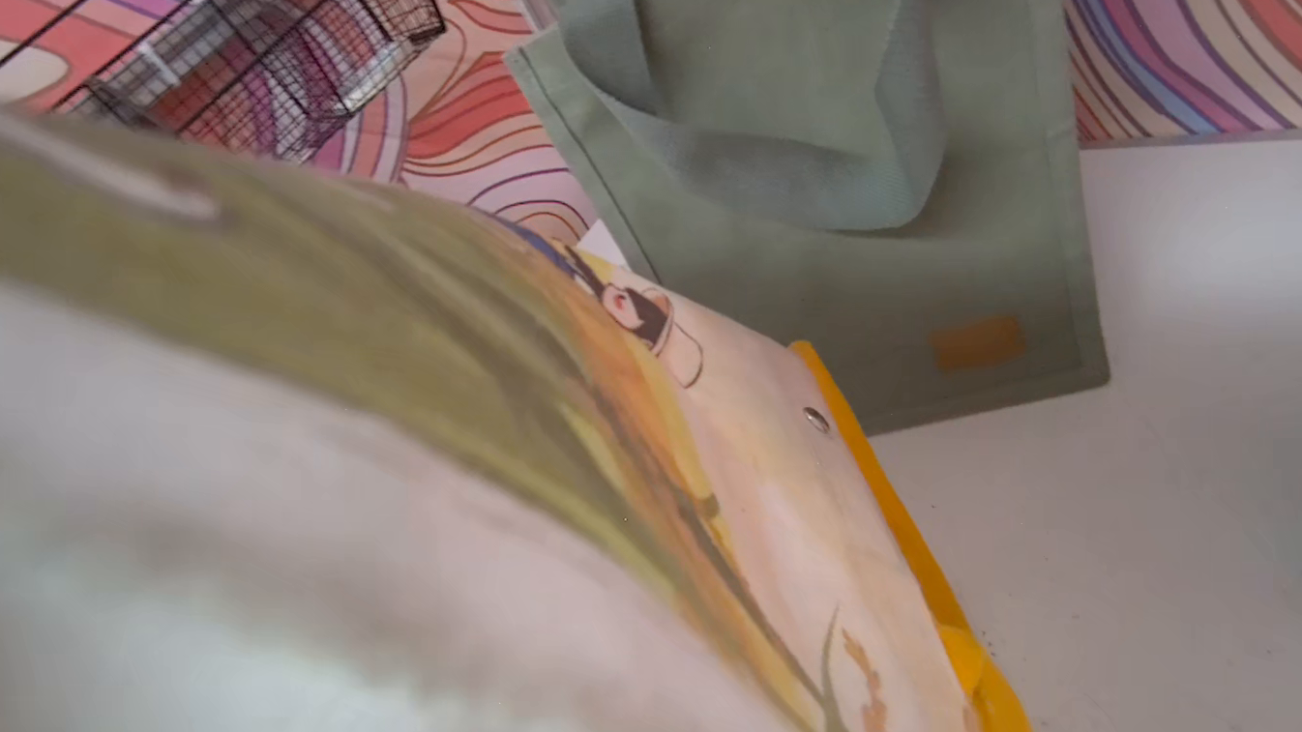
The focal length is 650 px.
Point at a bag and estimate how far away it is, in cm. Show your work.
Position in the image: (803, 125)
Edge pixels: (580, 178), (1072, 120)
Span in pixels = sqrt((1072 - 580)^2 + (178 - 120)^2) = 495 px
Physical span: about 26.2 cm
Depth = focal length * physical span / span in pixels = 650 * 26.2 / 495 = 34.4 cm
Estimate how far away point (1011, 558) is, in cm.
36.0
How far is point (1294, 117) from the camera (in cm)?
45.1
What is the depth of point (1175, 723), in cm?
28.6
